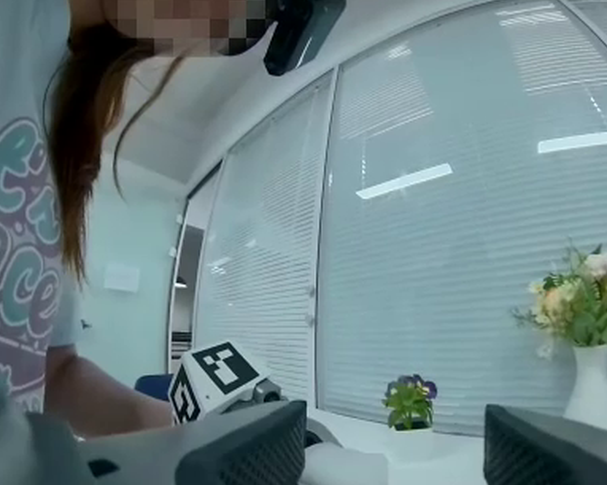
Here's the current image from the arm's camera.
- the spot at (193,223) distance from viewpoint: 2471 mm
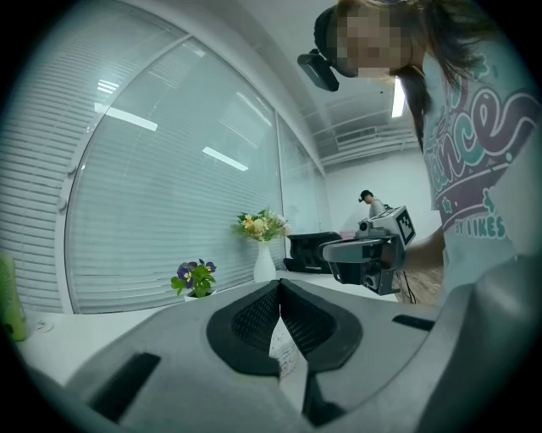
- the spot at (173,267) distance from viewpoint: 335 mm
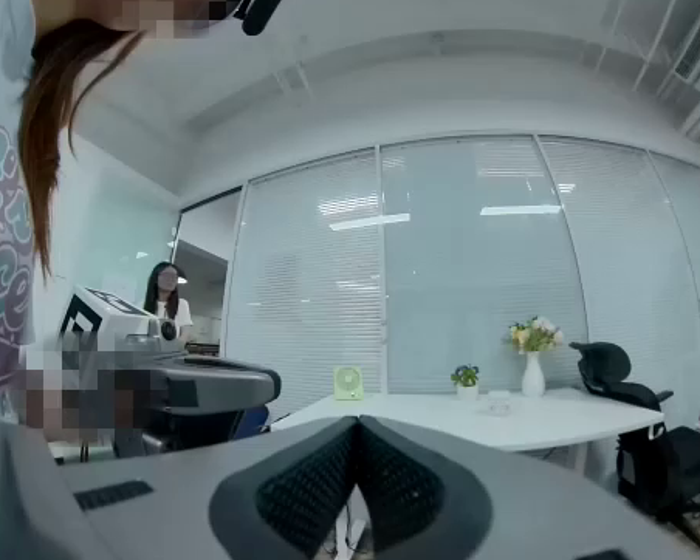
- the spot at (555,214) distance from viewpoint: 1025 mm
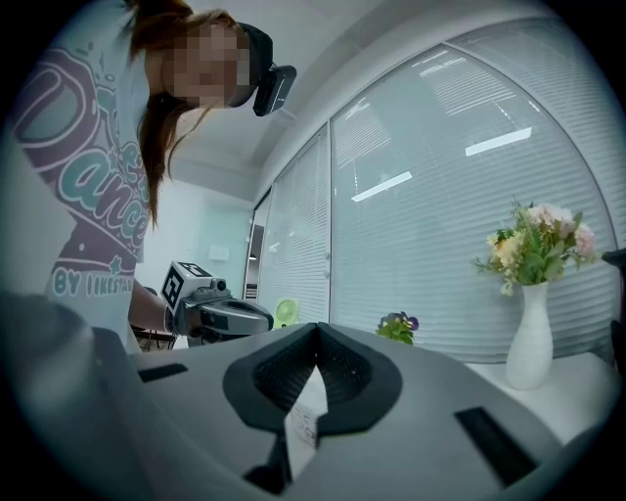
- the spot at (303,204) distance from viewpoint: 1056 mm
